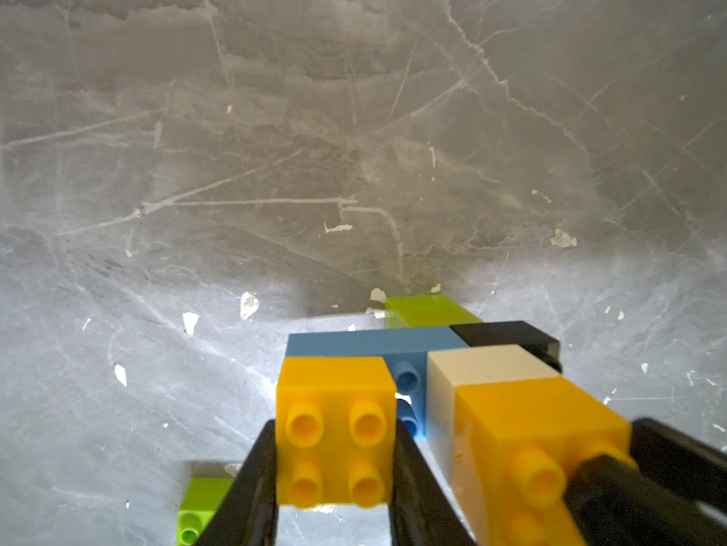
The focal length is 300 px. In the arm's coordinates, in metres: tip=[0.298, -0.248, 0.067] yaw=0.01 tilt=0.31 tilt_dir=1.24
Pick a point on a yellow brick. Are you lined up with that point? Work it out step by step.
Yellow brick: at (336, 395)
Going straight down, the gripper lands at: (329, 437)
Gap right in the picture ≈ 0.001 m
Gap up in the picture ≈ 0.022 m
Picture right, in the arm's axes = (cos(yaw), sin(yaw)) = (cos(0.01), sin(0.01)) = (1.000, 0.010)
Picture up, in the arm's axes = (-sin(yaw), cos(yaw)) = (-0.010, 1.000)
Move = gap right × picture right + gap up × picture up = 0.001 × (1.000, 0.010) + 0.022 × (-0.010, 1.000) = (0.001, 0.022) m
Goal = tip + move = (0.298, -0.248) + (0.001, 0.022) = (0.299, -0.226) m
Distance to move = √(0.001² + 0.022²) = 0.022 m
Lined up (within 0.02 m)? 0.022 ≥ 0.02, so no
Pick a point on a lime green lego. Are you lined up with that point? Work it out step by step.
Lime green lego: at (206, 490)
Going straight down, the gripper lands at: (329, 437)
Gap right in the picture ≈ -0.059 m
Gap up in the picture ≈ -0.069 m
Picture right, in the arm's axes = (cos(yaw), sin(yaw)) = (cos(0.01), sin(0.01)) = (1.000, 0.010)
Picture up, in the arm's axes = (-sin(yaw), cos(yaw)) = (-0.010, 1.000)
Move = gap right × picture right + gap up × picture up = -0.059 × (1.000, 0.010) + (-0.069) × (-0.010, 1.000) = (-0.058, -0.070) m
Goal = tip + move = (0.298, -0.248) + (-0.058, -0.070) = (0.240, -0.318) m
Distance to move = √((-0.058)² + (-0.070)²) = 0.091 m
Lined up (within 0.02 m)? 0.091 ≥ 0.02, so no
